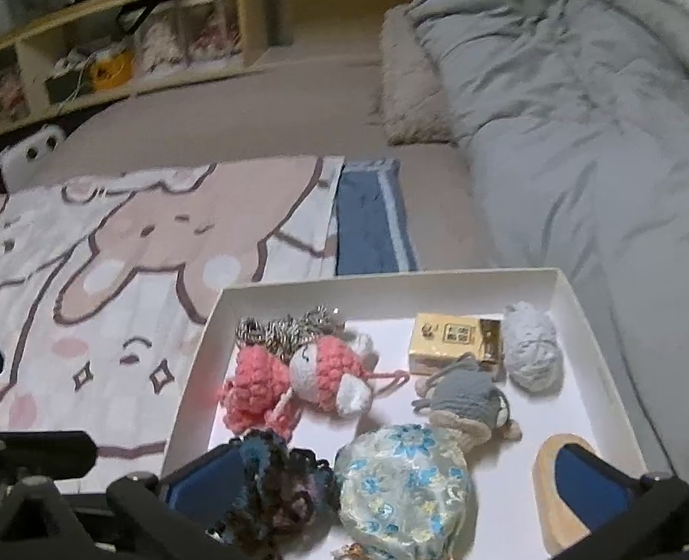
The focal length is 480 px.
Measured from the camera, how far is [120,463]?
35.5cm

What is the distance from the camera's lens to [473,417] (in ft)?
1.011

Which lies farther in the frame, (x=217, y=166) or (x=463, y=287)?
(x=217, y=166)

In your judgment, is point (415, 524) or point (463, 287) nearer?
point (415, 524)

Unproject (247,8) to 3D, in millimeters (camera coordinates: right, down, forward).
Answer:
(-263, -689, 1075)

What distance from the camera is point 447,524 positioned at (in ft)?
0.833

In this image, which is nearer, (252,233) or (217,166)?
(252,233)

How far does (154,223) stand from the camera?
2.111 feet

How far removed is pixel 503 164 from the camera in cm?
55.1

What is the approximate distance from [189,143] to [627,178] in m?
0.753

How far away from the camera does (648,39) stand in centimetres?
58.7

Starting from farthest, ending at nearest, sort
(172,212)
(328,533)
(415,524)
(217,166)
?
(217,166)
(172,212)
(328,533)
(415,524)

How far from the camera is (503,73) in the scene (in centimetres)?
64.9

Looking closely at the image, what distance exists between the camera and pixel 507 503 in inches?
11.52

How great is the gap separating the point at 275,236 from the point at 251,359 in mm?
245

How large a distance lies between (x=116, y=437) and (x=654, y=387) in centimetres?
43.0

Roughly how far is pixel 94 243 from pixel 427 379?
50.4cm

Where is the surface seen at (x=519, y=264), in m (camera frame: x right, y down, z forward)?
(0.179, -0.019, 0.476)

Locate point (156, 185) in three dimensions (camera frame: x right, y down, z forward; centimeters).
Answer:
(-30.0, -15.3, 72.2)

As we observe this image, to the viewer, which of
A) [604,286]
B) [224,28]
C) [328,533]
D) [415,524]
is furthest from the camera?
[224,28]

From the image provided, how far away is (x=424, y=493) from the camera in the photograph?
0.889 ft

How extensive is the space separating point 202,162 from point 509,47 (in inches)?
21.38

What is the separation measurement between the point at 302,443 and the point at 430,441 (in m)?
0.106
